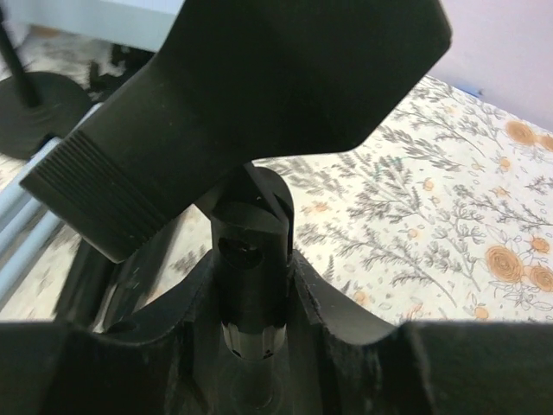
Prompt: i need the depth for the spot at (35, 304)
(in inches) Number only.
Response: 11.0

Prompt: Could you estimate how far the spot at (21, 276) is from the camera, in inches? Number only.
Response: 11.3

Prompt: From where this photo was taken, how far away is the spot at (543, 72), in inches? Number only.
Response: 18.4

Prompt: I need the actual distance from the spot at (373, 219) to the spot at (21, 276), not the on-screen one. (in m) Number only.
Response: 0.320

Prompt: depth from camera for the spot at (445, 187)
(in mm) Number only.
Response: 421

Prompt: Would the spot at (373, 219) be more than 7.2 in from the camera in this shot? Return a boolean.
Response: true

